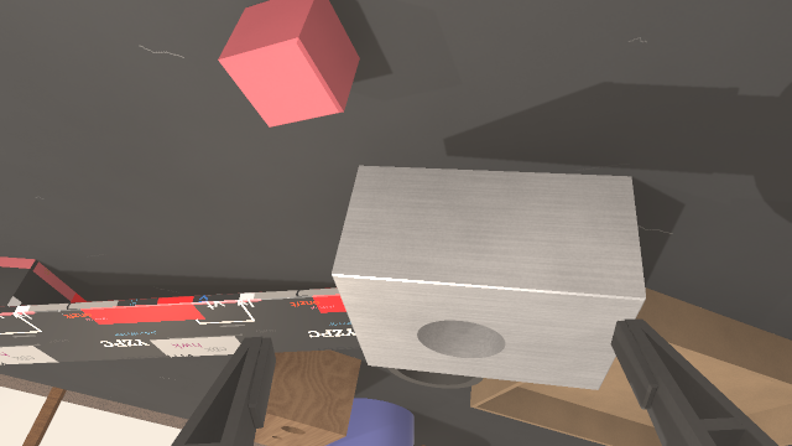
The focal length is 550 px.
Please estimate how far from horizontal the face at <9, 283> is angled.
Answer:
Around 90°
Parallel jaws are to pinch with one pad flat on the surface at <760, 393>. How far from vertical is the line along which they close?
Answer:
Around 0°
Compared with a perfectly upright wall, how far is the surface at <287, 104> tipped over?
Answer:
Around 90°
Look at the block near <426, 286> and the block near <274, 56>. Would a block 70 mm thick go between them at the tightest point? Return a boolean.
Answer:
False
